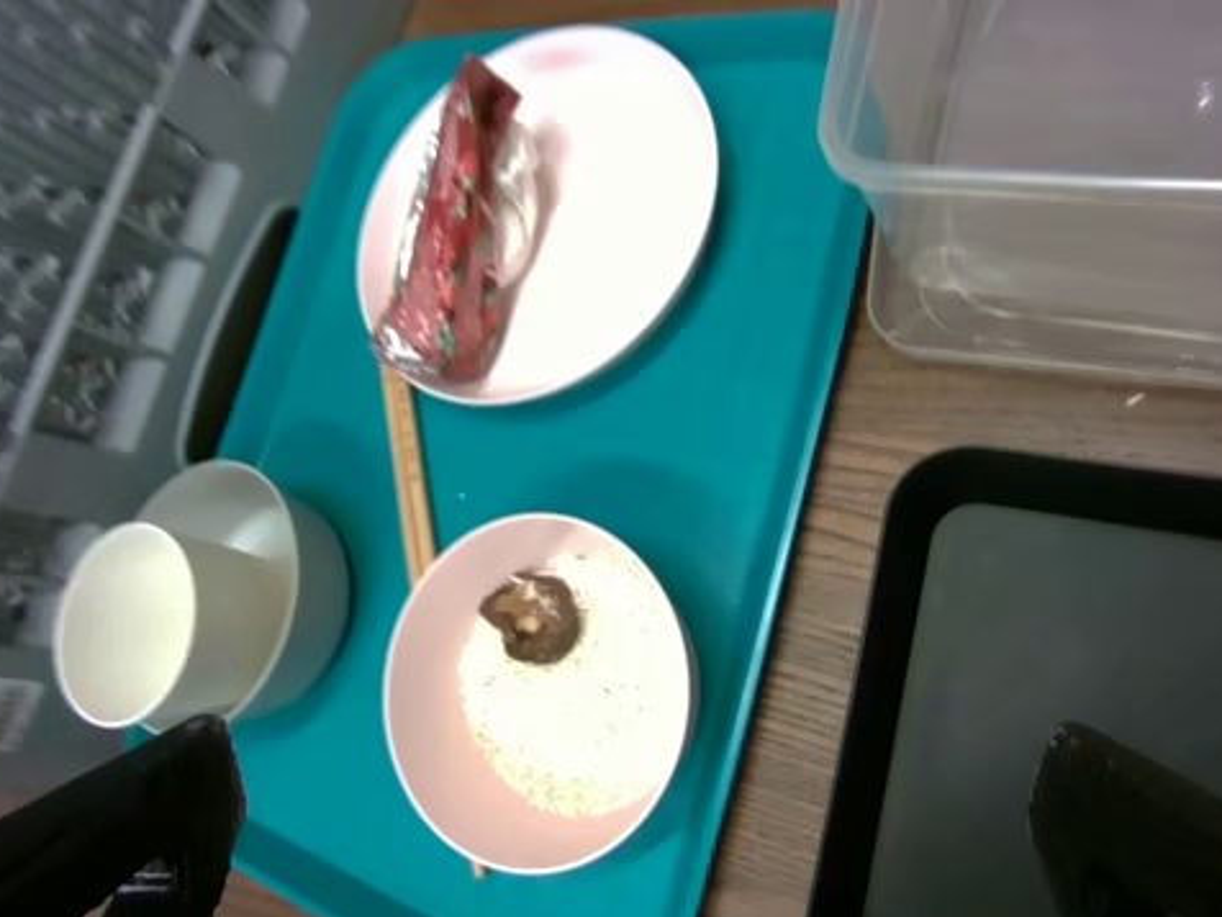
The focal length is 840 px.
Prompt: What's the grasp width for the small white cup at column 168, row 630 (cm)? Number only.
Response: 8.5

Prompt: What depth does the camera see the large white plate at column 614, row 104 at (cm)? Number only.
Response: 38.6

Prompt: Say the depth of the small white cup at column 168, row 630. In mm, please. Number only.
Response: 307

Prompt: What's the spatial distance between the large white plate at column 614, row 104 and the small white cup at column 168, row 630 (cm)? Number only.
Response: 29.2

